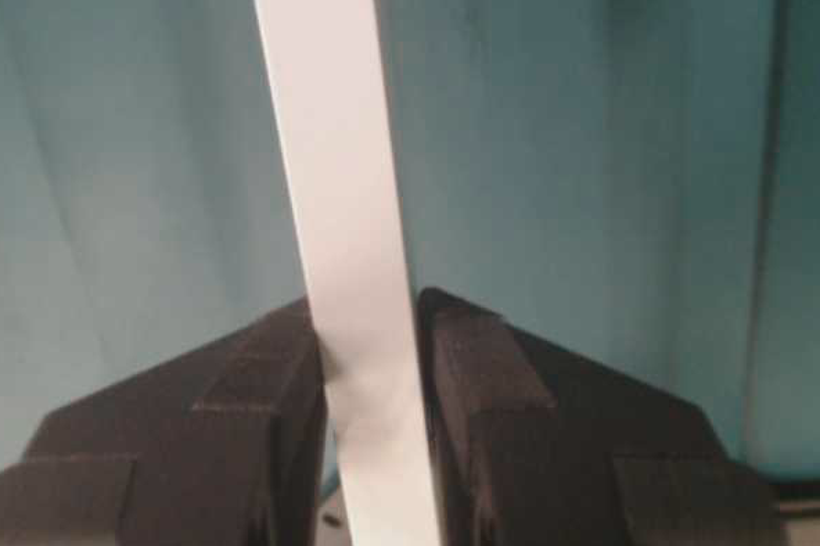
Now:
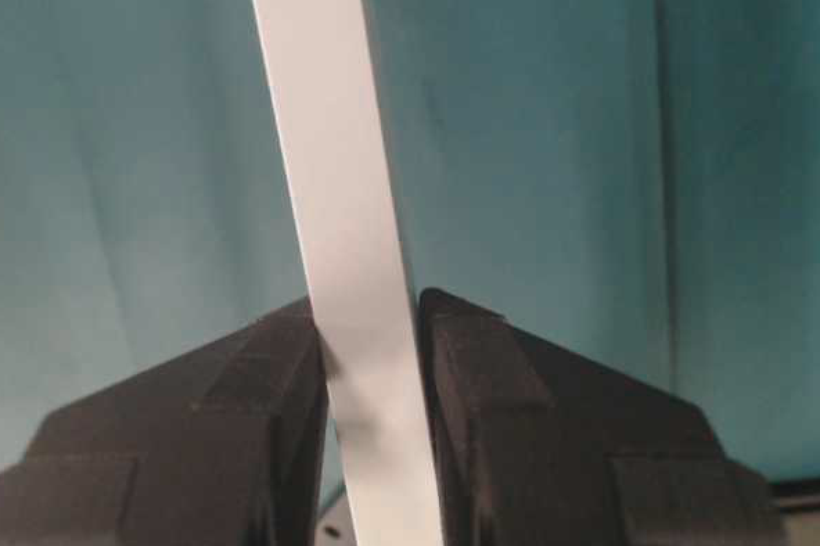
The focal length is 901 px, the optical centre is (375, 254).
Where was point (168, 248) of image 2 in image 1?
[131, 190]
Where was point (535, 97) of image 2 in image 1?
[606, 13]
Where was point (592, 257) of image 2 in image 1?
[663, 220]
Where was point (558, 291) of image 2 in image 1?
[617, 260]
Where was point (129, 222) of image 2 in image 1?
[82, 156]
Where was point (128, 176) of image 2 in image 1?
[78, 99]
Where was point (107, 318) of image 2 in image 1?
[58, 271]
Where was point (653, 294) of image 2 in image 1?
[735, 268]
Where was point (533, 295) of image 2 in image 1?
[585, 264]
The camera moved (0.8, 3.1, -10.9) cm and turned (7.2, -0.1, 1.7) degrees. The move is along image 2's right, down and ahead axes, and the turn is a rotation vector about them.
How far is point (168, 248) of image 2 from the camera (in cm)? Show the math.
Same point in image 1: (131, 190)
Lens distortion: small
Without the rotation = (131, 190) rotated by (-7.2, 0.1, -1.7) degrees = (133, 311)
Disparity in y = 311 - 248 = 63 px
Pixels from centre = 311 - 254 = 57 px
Depth = (focal length · move down - pixels from centre · move ahead) / disparity = (901 · 3.1 - 57 · (-10.9)) / 63 = (2793.1 - (-621.3)) / 63 = 3414.4 / 63 = 54.2 cm
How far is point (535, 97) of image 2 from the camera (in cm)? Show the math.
Same point in image 1: (606, 13)
Lens distortion: small
Without the rotation = (606, 13) rotated by (-7.2, 0.1, -1.7) degrees = (596, 124)
Disparity in x = 596 - 535 = 61 px
Pixels from centre = 596 - 375 = 221 px
Depth = (focal length · move right - pixels from centre · move ahead) / disparity = (901 · 0.8 - 221 · (-10.9)) / 61 = (720.8 - (-2408.9)) / 61 = 3129.7 / 61 = 51.3 cm
